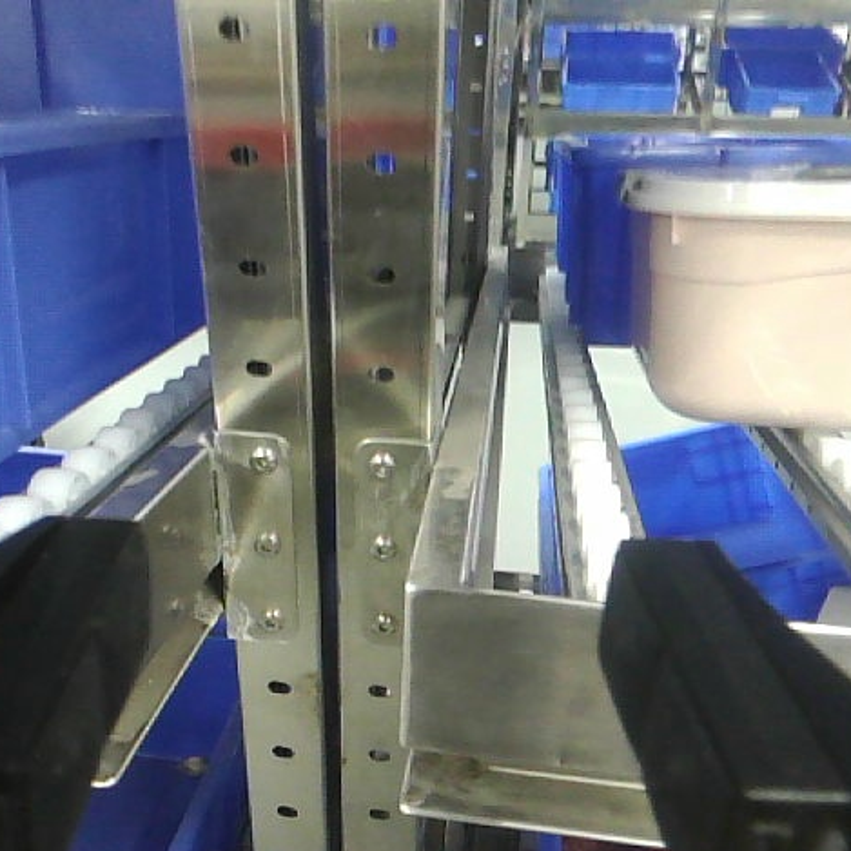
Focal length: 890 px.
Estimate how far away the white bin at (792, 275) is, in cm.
56.2
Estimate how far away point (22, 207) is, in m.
0.458
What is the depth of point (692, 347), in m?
0.555
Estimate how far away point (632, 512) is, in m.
0.449
